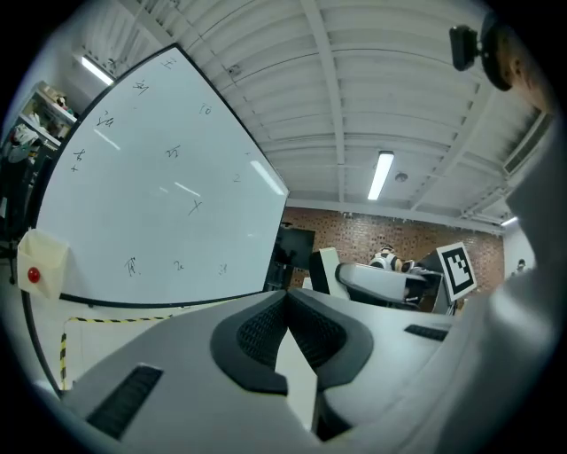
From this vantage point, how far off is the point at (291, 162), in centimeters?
About 240.1cm
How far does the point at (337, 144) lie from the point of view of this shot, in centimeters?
About 156.1cm
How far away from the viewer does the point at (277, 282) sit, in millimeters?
About 2609mm
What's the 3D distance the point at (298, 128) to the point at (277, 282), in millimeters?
About 2736mm
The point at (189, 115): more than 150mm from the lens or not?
Yes
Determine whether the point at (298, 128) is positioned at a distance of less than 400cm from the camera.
Yes
